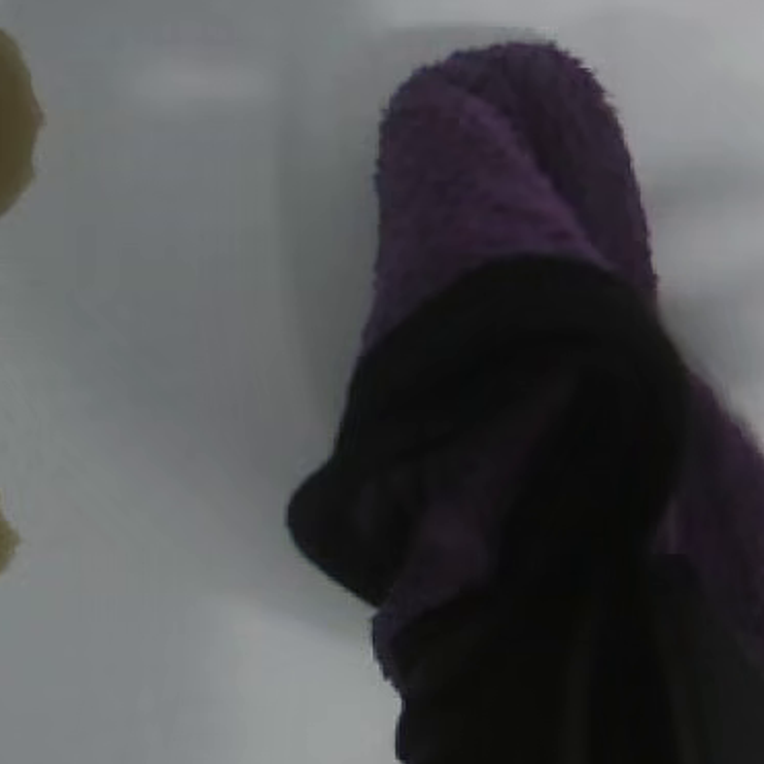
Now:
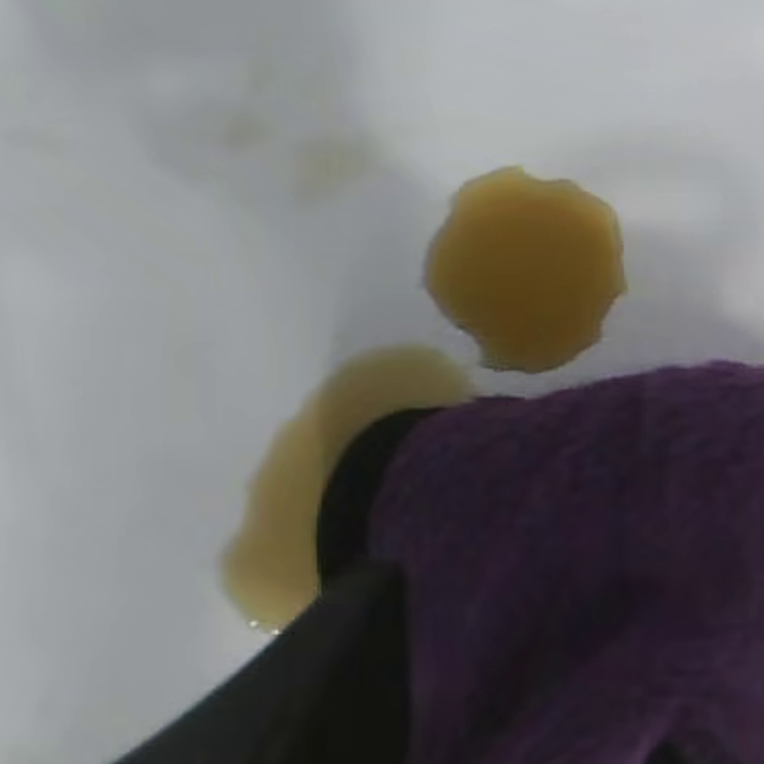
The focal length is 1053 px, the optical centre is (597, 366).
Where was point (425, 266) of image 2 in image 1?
out of view
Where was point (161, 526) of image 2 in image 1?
out of view
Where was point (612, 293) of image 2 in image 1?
[37, 125]
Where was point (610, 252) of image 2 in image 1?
[24, 82]
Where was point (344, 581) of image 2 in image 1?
on the gripper
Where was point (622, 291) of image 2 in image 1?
[47, 121]
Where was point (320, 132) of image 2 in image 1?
out of view
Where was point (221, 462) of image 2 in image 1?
out of view
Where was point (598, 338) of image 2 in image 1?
[36, 176]
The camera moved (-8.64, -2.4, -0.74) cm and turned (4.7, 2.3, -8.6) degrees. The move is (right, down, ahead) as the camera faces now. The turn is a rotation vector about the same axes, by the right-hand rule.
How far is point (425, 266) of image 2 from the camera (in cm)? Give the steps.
Same point in image 1: out of view, so can't triangulate
Depth by eye: about 16.9 cm
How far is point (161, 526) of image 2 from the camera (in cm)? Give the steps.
Same point in image 1: out of view, so can't triangulate
Depth by eye: about 18.0 cm
